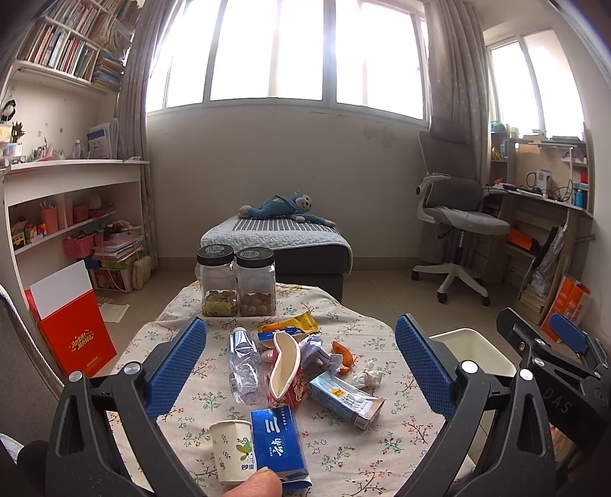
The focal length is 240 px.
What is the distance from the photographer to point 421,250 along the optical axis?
1.559m

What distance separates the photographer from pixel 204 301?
1.776 ft

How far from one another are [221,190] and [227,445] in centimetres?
135.5

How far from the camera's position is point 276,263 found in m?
0.849

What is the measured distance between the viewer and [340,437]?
0.856ft

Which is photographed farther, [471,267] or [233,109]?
[471,267]

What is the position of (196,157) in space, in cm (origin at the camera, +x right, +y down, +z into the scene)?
(-63.3, -58.1, 125.6)

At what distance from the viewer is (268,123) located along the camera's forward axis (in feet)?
4.088

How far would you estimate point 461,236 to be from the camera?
1.216 metres

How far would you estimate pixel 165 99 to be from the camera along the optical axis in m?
1.137

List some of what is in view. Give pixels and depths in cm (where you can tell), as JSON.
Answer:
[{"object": "squashed red snack cup", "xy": [285, 377], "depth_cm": 28.5}, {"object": "crushed clear plastic bottle", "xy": [243, 367]}, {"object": "blue tissue pack", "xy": [279, 445], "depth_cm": 21.7}, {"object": "light-blue drink carton", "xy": [346, 398], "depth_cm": 30.9}, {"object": "paper cup", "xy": [232, 449], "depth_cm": 18.5}, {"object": "orange peel", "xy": [343, 354]}]

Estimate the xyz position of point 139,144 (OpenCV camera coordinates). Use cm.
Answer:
(-97.1, -65.4, 106.8)

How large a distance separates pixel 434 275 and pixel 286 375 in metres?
1.524

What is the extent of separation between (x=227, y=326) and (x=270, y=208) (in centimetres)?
71.0

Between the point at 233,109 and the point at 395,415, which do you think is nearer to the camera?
the point at 395,415

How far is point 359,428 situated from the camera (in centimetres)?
27.4

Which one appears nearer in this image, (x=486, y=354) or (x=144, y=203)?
(x=486, y=354)

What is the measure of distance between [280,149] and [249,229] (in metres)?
0.663
